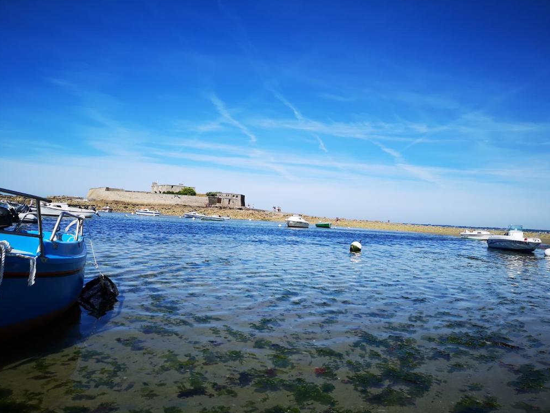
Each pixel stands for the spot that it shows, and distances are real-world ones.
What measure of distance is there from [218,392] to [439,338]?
5.35m

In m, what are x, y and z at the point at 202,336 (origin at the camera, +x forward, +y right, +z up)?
(7.27, -1.49, -2.67)

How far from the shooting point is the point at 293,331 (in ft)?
25.9

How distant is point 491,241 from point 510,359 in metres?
35.5

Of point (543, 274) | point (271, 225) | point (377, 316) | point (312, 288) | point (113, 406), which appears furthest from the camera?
point (271, 225)

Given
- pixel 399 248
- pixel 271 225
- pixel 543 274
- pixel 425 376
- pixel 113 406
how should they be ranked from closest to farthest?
pixel 113 406 < pixel 425 376 < pixel 543 274 < pixel 399 248 < pixel 271 225

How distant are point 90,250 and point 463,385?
16912mm

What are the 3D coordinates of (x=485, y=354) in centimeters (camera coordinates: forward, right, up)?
(714, 424, -298)

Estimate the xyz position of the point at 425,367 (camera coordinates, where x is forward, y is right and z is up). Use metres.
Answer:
(6.38, 2.71, -2.90)

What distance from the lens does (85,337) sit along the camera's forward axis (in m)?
6.85

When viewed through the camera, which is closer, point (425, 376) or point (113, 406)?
point (113, 406)

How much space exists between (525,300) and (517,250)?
26.2 meters

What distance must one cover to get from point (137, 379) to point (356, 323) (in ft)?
17.5

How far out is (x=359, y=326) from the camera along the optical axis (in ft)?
28.0

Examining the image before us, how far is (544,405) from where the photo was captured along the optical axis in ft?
17.2

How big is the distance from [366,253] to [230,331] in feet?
69.0

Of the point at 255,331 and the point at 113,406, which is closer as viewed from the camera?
the point at 113,406

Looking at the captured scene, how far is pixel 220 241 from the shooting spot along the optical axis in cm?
2947

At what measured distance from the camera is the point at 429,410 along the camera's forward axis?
16.2 feet

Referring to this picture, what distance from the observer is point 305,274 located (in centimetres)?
1544

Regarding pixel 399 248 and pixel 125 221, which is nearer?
pixel 399 248

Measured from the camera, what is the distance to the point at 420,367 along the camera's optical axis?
21.0 feet

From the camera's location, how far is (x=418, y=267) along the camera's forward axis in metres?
20.5
